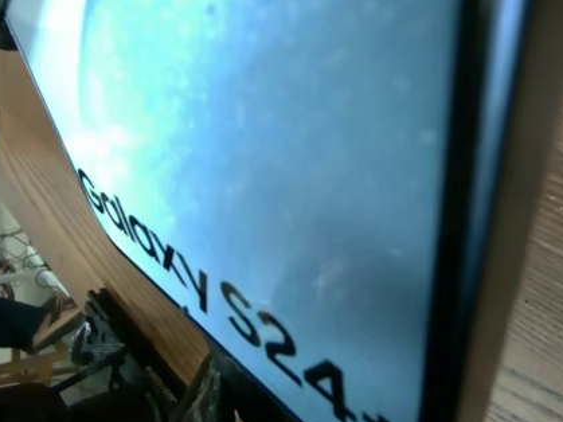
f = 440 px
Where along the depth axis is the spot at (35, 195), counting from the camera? 595 mm
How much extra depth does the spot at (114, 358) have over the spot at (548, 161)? 207 mm
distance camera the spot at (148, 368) 391 mm
